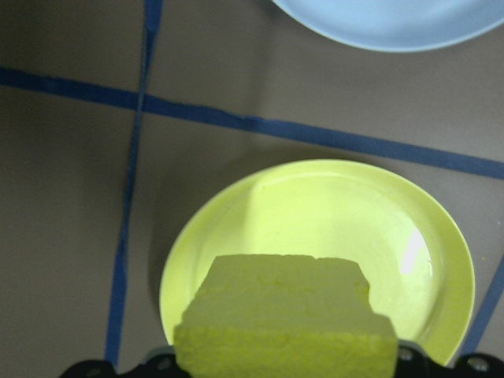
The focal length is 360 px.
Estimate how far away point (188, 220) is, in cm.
22.9
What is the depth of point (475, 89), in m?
0.205
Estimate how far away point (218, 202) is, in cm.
21.6
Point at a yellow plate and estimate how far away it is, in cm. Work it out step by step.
Location: (350, 210)
Opposite edges: (174, 245), (472, 268)
Size in pixels = √((472 − 174)² + (268 − 245)²) = 299 px
True size ≈ 18.2 cm
Distance from the camera = focal length × true size / size in pixels = 360 × 18.2 / 299 = 21.9 cm
